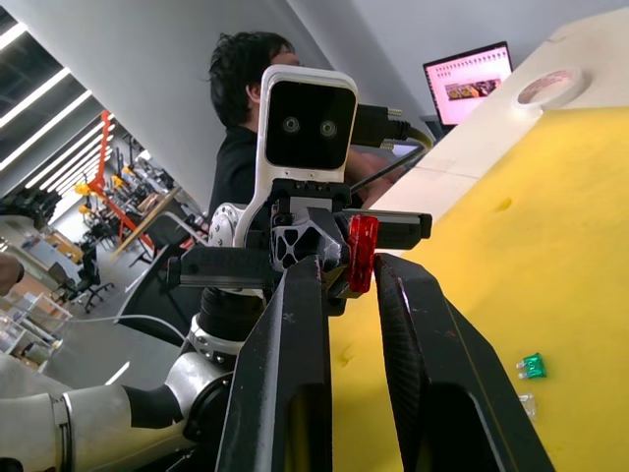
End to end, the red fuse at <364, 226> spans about 2 centimetres.
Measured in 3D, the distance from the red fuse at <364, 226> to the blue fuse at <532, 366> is 26 centimetres.
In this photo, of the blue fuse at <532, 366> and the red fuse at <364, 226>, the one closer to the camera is the red fuse.
